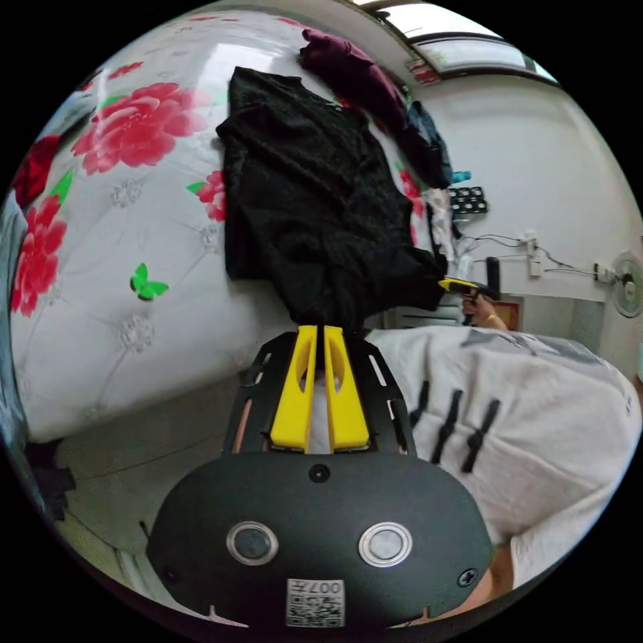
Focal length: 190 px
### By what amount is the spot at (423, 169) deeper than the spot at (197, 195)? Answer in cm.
43.2 cm more distance.

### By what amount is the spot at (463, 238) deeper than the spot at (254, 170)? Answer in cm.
100.7 cm more distance.

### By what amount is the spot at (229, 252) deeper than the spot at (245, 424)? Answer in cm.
11.5 cm more distance.

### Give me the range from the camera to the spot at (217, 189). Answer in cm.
Depth: 16.2 cm.

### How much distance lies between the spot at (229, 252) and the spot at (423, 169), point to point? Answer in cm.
Around 90.1 cm.

